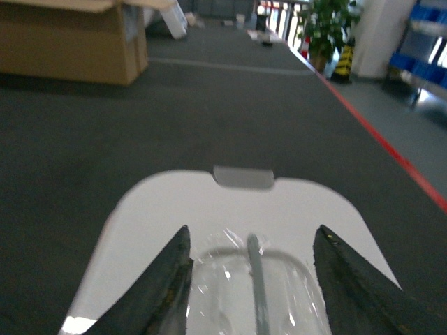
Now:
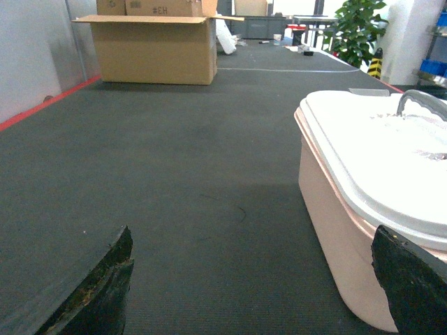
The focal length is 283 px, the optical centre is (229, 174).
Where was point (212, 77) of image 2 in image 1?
[135, 75]
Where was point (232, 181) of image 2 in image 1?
[60, 279]
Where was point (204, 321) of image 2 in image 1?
out of view
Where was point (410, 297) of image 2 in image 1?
on the gripper
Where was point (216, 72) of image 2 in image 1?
[144, 66]
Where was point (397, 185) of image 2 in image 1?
out of view
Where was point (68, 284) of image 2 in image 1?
on the gripper
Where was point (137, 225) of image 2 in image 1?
out of view
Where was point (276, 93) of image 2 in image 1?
[204, 103]
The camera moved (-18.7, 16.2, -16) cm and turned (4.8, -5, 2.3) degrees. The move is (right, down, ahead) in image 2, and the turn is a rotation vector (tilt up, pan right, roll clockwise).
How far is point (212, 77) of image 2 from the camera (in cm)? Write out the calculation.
Same point in image 1: (135, 75)
Lens distortion: small
With the camera's turn undone = (135, 75) rotated by (-4.8, 5, -2.3) degrees = (160, 106)
Shift in x = 160 − 212 = -52 px
Pixels from centre = 160 − 229 = -69 px
Depth = (focal length × move right − pixels from centre × move ahead) ÷ shift = (283 × (-18.7) − (-69) × (-16)) ÷ (-52) = (-5292.1 − 1104) ÷ (-52) = -6396.1 ÷ (-52) = 123.0 cm
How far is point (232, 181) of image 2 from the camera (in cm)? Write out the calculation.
Same point in image 1: (60, 279)
Lens distortion: small
With the camera's turn undone = (60, 279) rotated by (-4.8, 5, -2.3) degrees = (91, 307)
Shift in x = 91 − 232 = -141 px
Pixels from centre = 91 − 229 = -138 px
Depth = (focal length × move right − pixels from centre × move ahead) ÷ shift = (283 × (-18.7) − (-138) × (-16)) ÷ (-141) = (-5292.1 − 2208) ÷ (-141) = -7500.1 ÷ (-141) = 53.2 cm
